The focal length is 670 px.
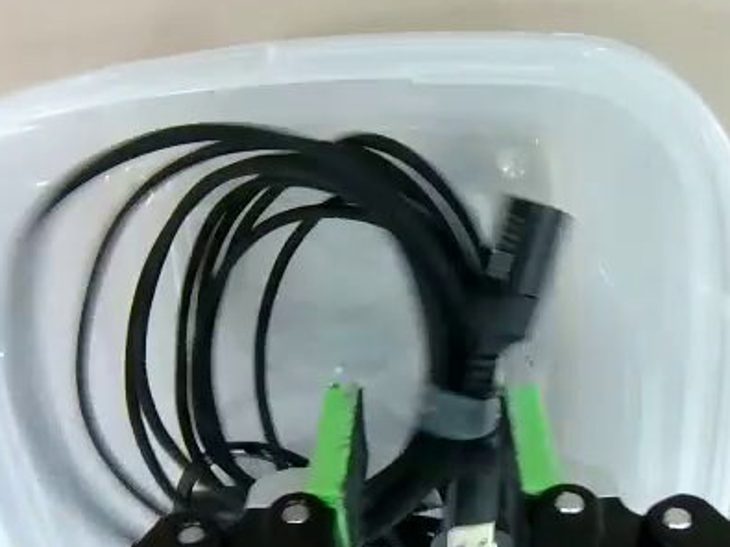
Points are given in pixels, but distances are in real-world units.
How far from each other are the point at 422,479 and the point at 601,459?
0.305 ft

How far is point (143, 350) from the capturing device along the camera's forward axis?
0.24 meters

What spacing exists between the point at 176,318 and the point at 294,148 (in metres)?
0.08

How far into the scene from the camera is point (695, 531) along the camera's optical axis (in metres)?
0.09

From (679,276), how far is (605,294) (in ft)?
0.34

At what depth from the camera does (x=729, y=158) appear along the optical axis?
114 millimetres

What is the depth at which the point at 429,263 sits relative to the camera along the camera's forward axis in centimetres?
20.1

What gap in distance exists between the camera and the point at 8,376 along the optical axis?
0.19 meters

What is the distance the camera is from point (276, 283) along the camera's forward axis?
23.7cm

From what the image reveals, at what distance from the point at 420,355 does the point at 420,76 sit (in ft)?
0.49

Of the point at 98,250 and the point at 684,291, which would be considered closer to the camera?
the point at 684,291

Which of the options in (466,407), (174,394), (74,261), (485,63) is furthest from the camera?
(174,394)

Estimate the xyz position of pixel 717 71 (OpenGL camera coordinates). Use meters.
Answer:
(0.124, 0.072, -0.207)

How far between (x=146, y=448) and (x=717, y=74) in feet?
0.83

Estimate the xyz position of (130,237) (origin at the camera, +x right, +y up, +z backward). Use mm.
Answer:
(-85, 12, -233)

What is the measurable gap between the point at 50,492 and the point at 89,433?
34 mm

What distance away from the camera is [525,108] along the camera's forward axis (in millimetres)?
211

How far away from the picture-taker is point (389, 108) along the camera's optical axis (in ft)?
0.70

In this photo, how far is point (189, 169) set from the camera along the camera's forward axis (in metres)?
0.22

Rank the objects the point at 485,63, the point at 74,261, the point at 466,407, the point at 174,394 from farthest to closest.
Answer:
the point at 174,394, the point at 74,261, the point at 466,407, the point at 485,63

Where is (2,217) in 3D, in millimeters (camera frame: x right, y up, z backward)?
(-109, 16, -181)

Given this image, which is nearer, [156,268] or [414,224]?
[414,224]

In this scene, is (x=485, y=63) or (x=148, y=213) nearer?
(x=485, y=63)
